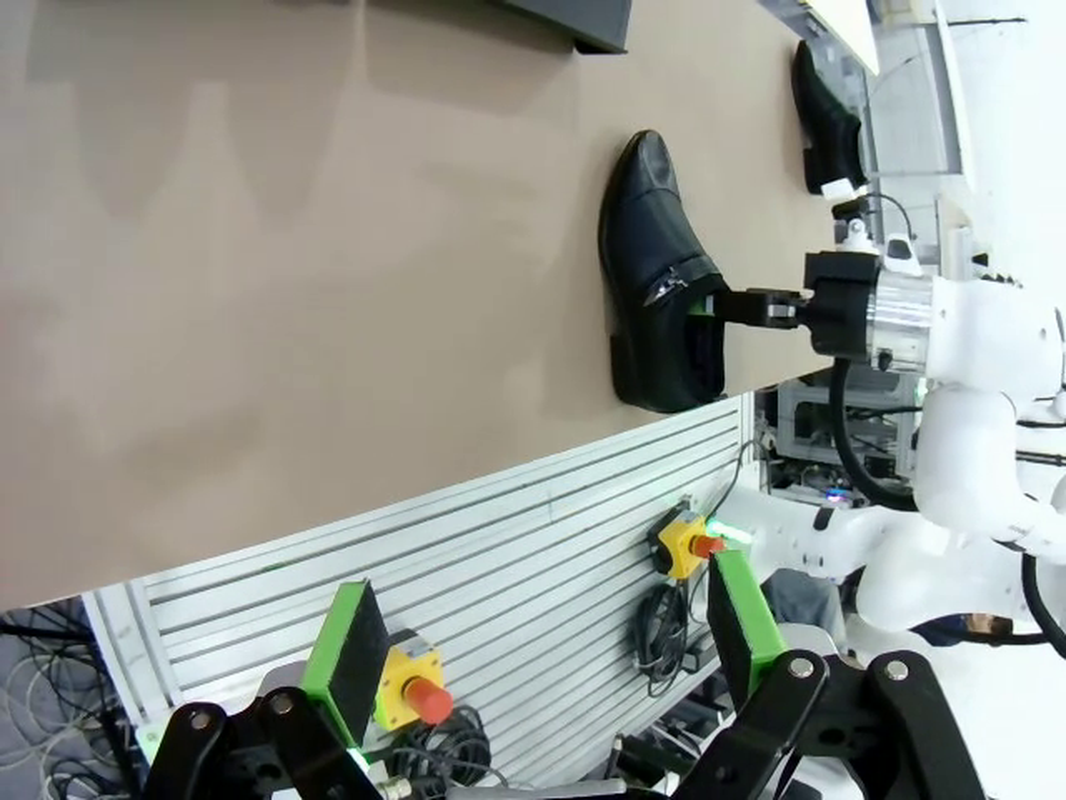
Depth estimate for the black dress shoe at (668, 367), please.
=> 0.524 m.
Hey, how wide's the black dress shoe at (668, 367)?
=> Probably around 0.098 m.
